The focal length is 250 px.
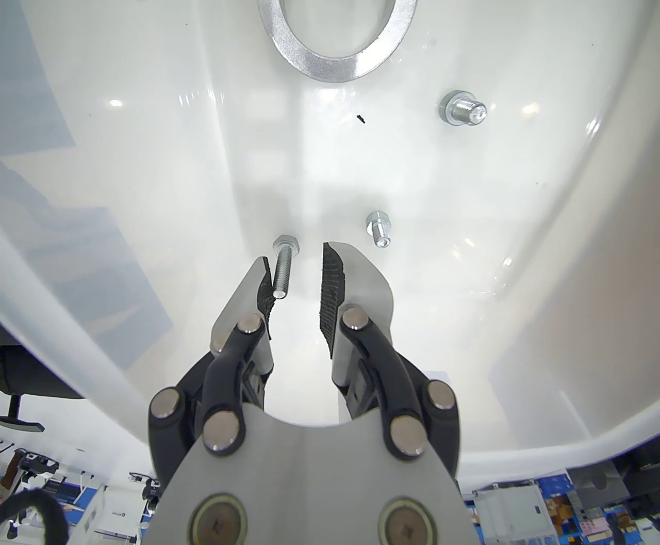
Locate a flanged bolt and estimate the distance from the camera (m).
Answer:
(461, 109), 0.092 m

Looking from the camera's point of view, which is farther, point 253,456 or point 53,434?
point 53,434

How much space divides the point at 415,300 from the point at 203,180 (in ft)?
0.500

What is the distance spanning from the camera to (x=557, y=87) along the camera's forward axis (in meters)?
0.092

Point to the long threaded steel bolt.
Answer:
[282, 268]

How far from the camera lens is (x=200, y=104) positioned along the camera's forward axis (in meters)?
0.103

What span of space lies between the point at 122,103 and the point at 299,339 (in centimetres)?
18.3

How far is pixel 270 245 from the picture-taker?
0.148 metres

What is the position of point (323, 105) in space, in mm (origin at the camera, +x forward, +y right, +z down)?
(102, 3, -66)

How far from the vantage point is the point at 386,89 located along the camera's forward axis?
0.097 metres

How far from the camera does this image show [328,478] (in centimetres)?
5.0

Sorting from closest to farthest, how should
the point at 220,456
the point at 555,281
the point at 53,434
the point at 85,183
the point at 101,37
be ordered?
the point at 220,456 < the point at 101,37 < the point at 85,183 < the point at 555,281 < the point at 53,434

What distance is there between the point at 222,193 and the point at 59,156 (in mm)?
81

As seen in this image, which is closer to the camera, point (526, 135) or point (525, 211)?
point (526, 135)

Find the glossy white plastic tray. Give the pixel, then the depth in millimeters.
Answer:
(129, 207), 134 millimeters

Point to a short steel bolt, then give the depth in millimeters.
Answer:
(379, 230), 126 millimeters

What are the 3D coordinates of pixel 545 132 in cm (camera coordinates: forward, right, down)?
(10.3, 10.6, -6.0)

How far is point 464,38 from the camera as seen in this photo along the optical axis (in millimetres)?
85

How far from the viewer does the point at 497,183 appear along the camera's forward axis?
0.392 ft

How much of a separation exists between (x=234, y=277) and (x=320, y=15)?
0.140m

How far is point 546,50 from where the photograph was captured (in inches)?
3.32
